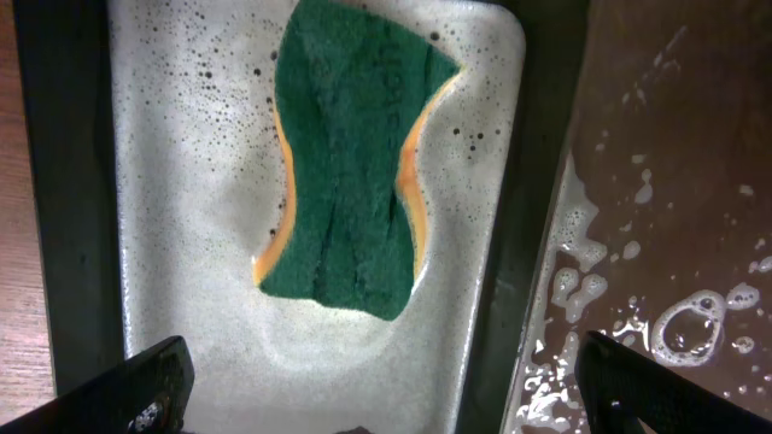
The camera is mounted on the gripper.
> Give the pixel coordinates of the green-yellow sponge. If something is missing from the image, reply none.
(350, 157)
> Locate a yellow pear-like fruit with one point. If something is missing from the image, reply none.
none
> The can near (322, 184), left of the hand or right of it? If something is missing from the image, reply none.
none
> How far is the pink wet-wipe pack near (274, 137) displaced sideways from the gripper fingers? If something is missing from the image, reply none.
none
